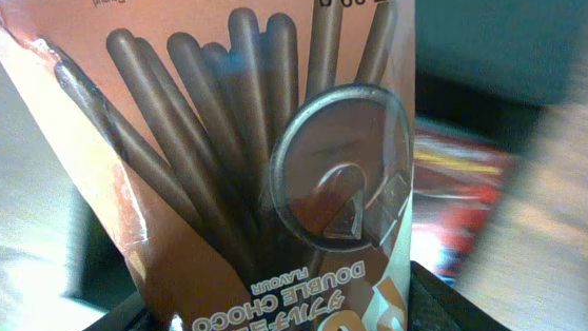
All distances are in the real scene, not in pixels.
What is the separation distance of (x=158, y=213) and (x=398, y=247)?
0.051 m

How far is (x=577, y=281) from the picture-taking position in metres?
0.222

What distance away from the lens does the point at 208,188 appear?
65mm

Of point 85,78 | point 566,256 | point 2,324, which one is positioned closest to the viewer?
point 85,78

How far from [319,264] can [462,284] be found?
8.14 inches

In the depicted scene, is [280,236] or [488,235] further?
[488,235]

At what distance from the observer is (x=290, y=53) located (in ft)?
0.207

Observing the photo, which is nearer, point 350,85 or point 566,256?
point 350,85

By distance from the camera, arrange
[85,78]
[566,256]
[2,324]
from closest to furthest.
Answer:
[85,78]
[566,256]
[2,324]

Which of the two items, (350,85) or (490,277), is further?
(490,277)

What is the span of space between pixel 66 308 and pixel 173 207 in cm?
33.5

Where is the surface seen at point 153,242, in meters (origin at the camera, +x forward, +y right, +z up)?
(0.065, -0.027, -0.015)

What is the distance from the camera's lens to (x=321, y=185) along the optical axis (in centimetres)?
6.9

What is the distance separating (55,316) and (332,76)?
37.8 centimetres

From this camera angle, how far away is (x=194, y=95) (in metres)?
0.061

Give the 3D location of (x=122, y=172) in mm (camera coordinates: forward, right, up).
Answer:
(62, -31, -1)

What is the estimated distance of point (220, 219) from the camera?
0.066m

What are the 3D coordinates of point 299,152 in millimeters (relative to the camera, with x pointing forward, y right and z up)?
(67, 1, 3)

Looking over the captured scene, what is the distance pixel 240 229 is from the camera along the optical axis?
6.7 cm

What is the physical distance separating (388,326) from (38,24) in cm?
8.9

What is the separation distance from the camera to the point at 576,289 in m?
0.223

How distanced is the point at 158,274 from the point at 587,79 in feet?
0.784

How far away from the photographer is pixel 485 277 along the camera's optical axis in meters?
0.232
